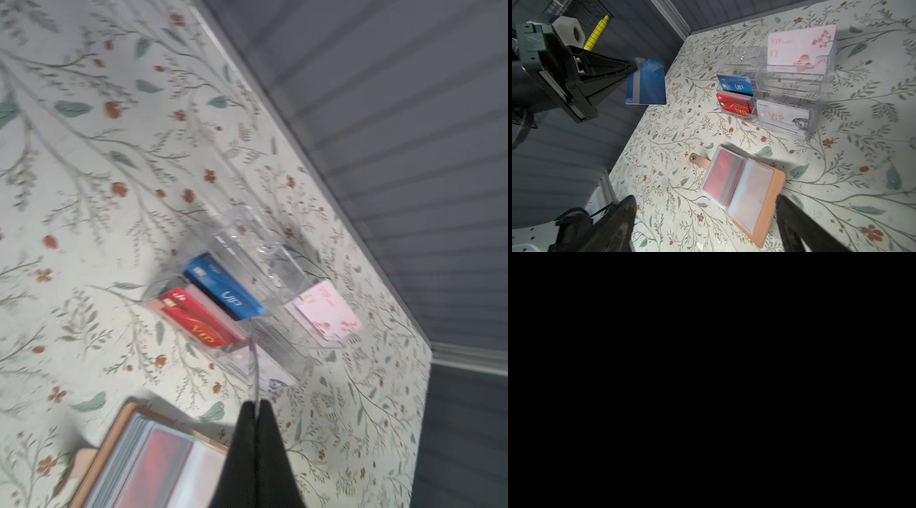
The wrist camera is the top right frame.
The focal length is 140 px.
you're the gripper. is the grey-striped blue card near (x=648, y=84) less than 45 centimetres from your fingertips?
Yes
